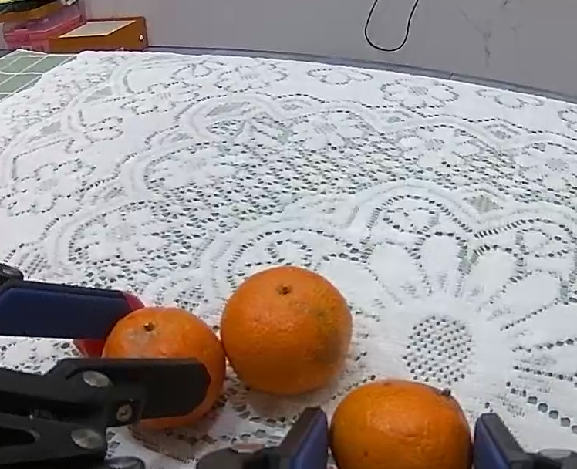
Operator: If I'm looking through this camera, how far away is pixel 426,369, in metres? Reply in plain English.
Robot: The z-distance from the camera to pixel 426,369 is 0.21 m.
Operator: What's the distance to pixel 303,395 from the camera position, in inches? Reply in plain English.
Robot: Seen from the camera, pixel 303,395 lies at a depth of 8 in.
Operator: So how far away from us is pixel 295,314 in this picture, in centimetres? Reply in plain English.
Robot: Pixel 295,314 sits 19 cm from the camera.
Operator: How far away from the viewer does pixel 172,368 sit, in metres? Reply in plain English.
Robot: Pixel 172,368 sits 0.16 m from the camera.
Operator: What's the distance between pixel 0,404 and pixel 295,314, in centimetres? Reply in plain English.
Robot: The vector from pixel 0,404 to pixel 295,314 has a length of 11 cm.
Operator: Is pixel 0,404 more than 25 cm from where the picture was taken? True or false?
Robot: false
